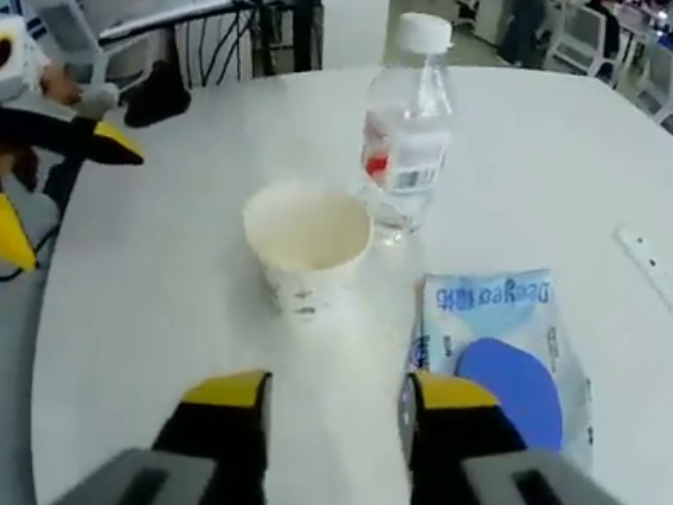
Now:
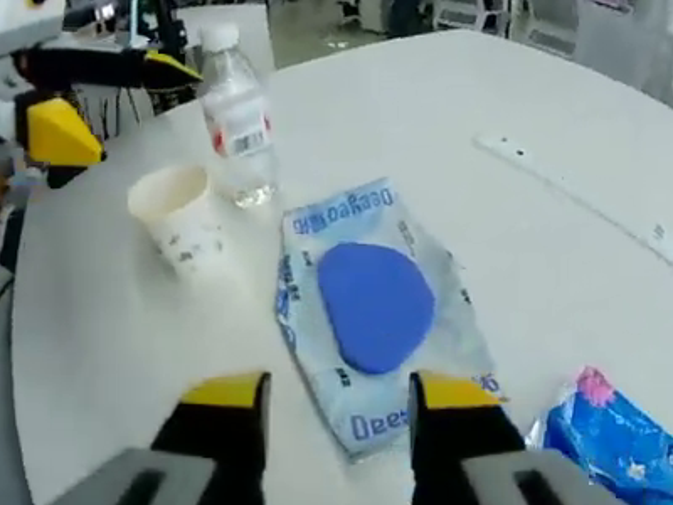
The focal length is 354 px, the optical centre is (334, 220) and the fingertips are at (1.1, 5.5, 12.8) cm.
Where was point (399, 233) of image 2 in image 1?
[546, 340]
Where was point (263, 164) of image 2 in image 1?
[417, 205]
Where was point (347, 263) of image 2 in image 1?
[489, 364]
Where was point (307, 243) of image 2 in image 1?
[449, 323]
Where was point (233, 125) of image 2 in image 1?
[406, 154]
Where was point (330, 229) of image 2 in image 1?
[476, 312]
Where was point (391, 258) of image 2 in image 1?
[533, 370]
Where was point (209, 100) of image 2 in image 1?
[386, 111]
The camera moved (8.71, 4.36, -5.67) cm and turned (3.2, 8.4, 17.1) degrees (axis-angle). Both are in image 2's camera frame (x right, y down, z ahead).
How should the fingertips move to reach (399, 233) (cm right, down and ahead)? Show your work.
Match in image 1: (546, 340)
Lens distortion: too large to triangulate
Estimated depth ~ 28.2 cm
Right of the camera = (x - centre x) * depth / focal length = (399 - 334) * 28.2 / 354 = 5.2 cm
Down from the camera = (y - centre y) * depth / focal length = (233 - 220) * 28.2 / 354 = 1.0 cm
From the fingertips = (right, down, depth) - fingertips = (5.2, 1.0, 28.2) - (1.1, 5.5, 12.8) = (4.1, -4.5, 15.4) cm
Between the fingers? no
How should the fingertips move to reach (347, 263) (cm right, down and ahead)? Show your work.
Match in image 1: (489, 364)
Lens distortion: too large to triangulate
Estimated depth ~ 26.6 cm
Right of the camera = (x - centre x) * depth / focal length = (347 - 334) * 26.6 / 354 = 1.0 cm
Down from the camera = (y - centre y) * depth / focal length = (263 - 220) * 26.6 / 354 = 3.2 cm
From the fingertips = (right, down, depth) - fingertips = (1.0, 3.2, 26.6) - (1.1, 5.5, 12.8) = (-0.1, -2.3, 13.8) cm
Between the fingers? no
